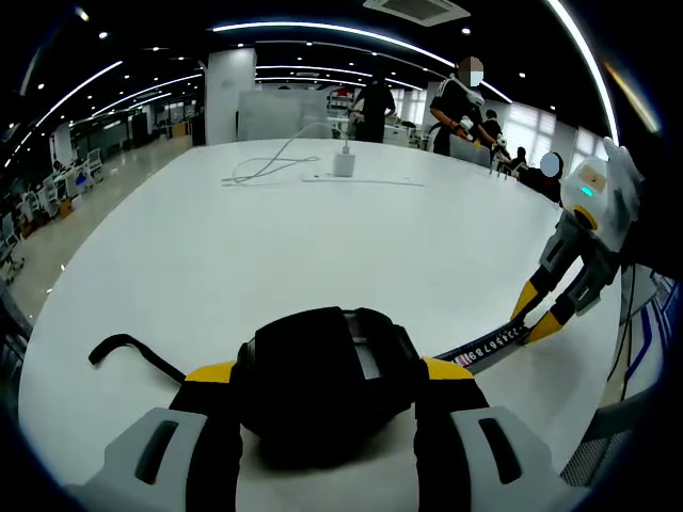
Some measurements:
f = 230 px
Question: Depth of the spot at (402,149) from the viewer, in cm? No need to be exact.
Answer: approx. 100 cm

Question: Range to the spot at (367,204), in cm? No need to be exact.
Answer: approx. 38 cm

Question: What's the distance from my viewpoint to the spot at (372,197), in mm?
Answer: approx. 407 mm

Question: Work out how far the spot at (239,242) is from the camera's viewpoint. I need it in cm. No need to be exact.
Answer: approx. 26 cm

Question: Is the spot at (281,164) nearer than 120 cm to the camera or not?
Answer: yes

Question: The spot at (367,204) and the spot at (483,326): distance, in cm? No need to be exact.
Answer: approx. 27 cm

